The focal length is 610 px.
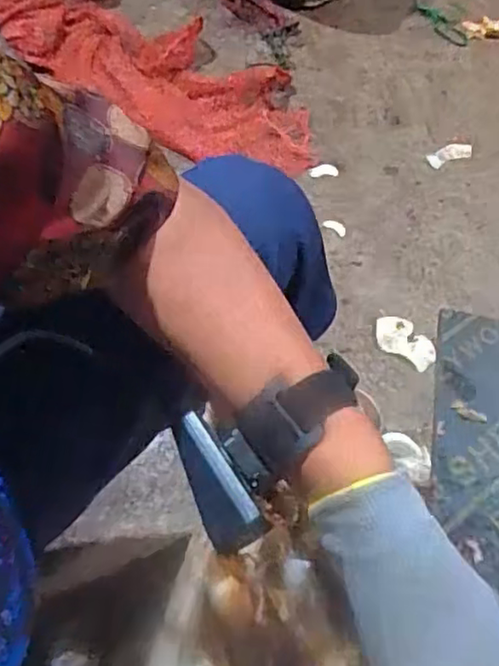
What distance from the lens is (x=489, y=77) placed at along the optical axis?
3.720 feet

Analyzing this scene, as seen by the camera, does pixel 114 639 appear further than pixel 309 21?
No

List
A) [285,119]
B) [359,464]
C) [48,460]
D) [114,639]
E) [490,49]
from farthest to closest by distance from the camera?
[490,49] → [285,119] → [114,639] → [48,460] → [359,464]

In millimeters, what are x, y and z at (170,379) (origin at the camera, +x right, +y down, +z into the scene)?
(-56, 32, 447)

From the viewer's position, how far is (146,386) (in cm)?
44.6

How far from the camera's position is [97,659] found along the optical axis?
0.692 meters

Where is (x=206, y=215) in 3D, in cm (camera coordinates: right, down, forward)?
(-2.4, -6.5, 33.2)

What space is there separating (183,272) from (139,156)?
6.3 centimetres

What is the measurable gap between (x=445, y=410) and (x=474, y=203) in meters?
0.565

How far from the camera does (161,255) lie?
12.32 inches

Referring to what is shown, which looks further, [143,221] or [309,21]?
[309,21]

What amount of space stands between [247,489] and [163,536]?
0.488m

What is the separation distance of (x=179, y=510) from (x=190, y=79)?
0.755m

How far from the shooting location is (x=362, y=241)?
968 mm

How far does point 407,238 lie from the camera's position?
964 millimetres

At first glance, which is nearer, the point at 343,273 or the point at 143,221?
the point at 143,221

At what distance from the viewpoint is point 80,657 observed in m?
0.693

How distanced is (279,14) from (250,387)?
3.811 feet

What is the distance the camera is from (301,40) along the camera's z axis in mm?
1183

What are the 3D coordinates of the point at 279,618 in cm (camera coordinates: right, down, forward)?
(2.7, 24.2, 55.0)

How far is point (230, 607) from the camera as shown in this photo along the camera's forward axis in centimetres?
56.7

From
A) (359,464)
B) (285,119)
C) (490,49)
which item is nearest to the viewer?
(359,464)

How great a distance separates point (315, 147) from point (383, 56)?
313mm
